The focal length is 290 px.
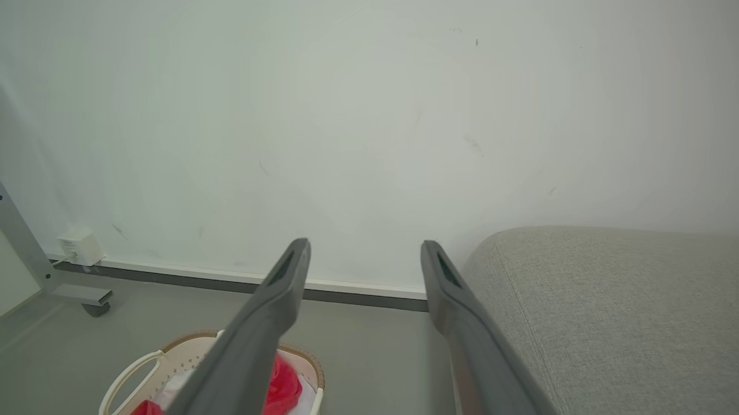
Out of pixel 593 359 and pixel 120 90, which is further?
pixel 120 90

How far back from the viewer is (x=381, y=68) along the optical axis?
48.1cm

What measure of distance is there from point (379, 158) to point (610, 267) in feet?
1.32

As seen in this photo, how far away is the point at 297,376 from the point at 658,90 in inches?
30.47

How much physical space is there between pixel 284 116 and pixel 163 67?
0.844 feet

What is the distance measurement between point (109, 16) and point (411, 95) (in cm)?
59.3

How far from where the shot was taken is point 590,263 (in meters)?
0.33

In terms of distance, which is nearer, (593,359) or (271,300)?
(271,300)

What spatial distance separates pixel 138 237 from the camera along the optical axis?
2.531 ft

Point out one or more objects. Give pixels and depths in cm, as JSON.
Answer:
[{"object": "basket", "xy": [173, 354], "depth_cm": 48.1}]

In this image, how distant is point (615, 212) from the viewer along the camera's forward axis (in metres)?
0.54

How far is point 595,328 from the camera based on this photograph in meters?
0.26

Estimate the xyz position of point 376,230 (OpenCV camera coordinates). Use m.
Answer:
(0.021, 0.001, 0.645)

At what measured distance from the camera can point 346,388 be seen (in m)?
0.57

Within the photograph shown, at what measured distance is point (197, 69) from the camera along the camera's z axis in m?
0.53

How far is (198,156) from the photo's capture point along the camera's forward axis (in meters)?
0.62

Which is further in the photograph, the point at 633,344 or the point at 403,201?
the point at 403,201

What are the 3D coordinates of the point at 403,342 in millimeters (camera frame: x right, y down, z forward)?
(86, 270, 668)
